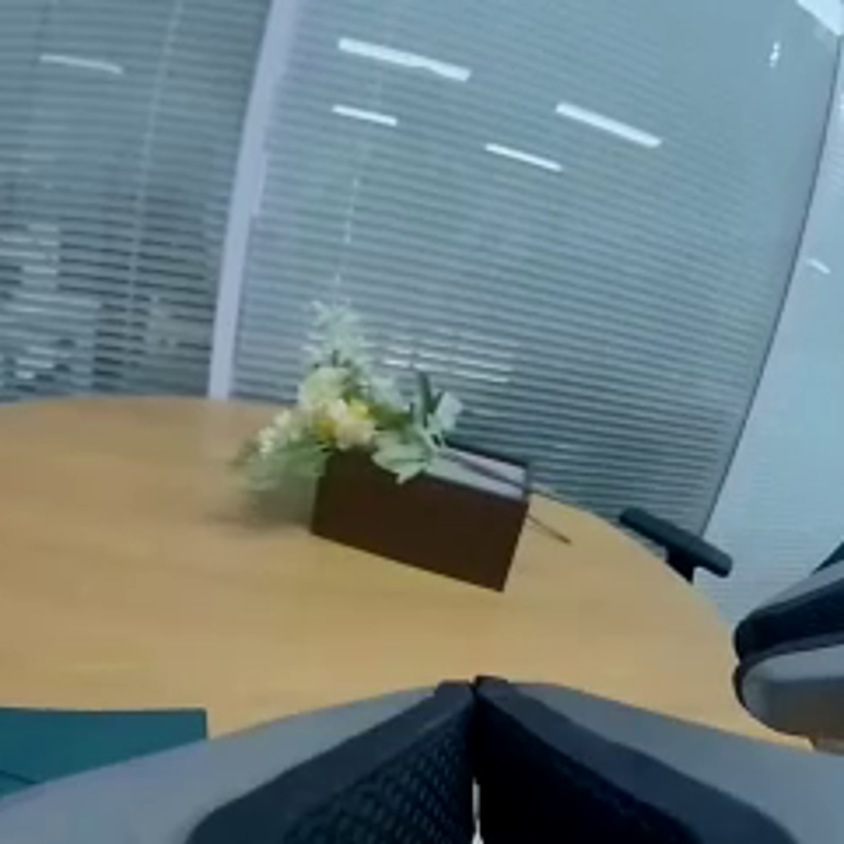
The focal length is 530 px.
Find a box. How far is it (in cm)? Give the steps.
Pixel: (457, 523)
Edges: (326, 472), (520, 531)
Span in pixels = sqrt((520 - 326)^2 + (531 - 472)^2) = 203 px
Actual span ≈ 18.8 cm
Depth = focal length * actual span / span in pixels = 530 * 18.8 / 203 = 49.1 cm
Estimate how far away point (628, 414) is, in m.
1.04
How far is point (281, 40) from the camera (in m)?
0.69
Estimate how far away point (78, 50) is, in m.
0.63
